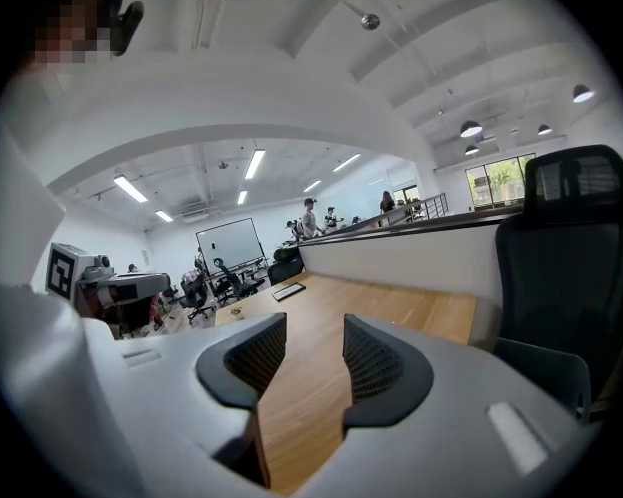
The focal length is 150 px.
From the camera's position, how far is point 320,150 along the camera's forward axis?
474.1cm

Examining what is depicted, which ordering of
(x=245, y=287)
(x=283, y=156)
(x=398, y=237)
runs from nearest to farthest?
(x=398, y=237), (x=245, y=287), (x=283, y=156)

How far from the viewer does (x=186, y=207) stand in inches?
182.33

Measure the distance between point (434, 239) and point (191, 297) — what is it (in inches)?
150.47

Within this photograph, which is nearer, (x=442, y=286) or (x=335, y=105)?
(x=442, y=286)

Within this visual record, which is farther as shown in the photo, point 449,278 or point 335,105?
point 335,105

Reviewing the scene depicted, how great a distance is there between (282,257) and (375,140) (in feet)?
8.111

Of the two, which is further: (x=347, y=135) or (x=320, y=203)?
(x=320, y=203)

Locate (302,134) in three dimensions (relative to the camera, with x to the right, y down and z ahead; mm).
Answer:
(-103, -1282, 1443)

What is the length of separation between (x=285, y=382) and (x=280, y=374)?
0.120 feet

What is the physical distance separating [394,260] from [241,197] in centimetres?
536.7

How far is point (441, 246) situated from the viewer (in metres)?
0.436

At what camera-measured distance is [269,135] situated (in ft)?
4.219

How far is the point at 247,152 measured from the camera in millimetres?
3523

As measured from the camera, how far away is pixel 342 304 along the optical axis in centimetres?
66.0

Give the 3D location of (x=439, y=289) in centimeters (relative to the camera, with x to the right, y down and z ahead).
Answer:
(49.7, 16.1, 47.5)

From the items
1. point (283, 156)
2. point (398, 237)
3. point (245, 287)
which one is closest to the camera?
point (398, 237)

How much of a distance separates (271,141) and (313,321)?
4.449m

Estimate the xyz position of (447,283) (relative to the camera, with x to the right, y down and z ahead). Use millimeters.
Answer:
(506, 133, 444)

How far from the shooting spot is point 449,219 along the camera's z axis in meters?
0.421

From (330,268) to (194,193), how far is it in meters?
5.586

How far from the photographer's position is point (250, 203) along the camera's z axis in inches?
221.95

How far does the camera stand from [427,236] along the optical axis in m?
0.472
